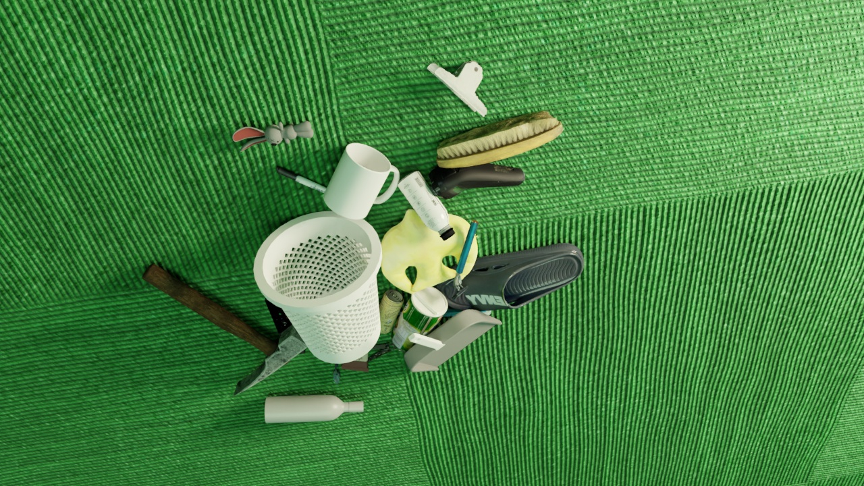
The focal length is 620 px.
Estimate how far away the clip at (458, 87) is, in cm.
88.3
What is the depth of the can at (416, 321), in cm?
110.5
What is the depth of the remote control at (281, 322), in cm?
114.7
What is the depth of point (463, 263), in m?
1.009
